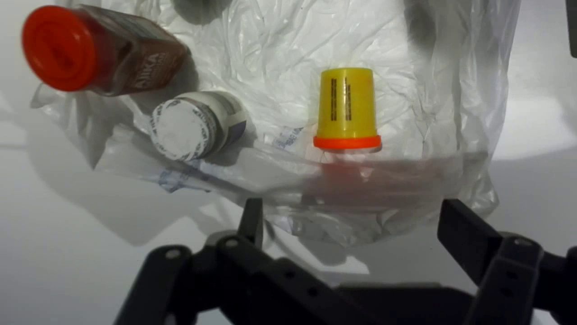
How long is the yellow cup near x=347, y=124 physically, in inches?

Approx. 2 in.

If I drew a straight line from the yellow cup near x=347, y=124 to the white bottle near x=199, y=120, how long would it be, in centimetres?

Approx. 10 cm.

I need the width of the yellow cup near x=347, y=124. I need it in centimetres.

Approx. 4 cm.

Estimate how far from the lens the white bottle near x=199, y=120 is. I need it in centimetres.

Approx. 20 cm.

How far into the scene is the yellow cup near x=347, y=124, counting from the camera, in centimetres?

Approx. 23 cm.

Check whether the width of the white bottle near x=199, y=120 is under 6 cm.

Yes.

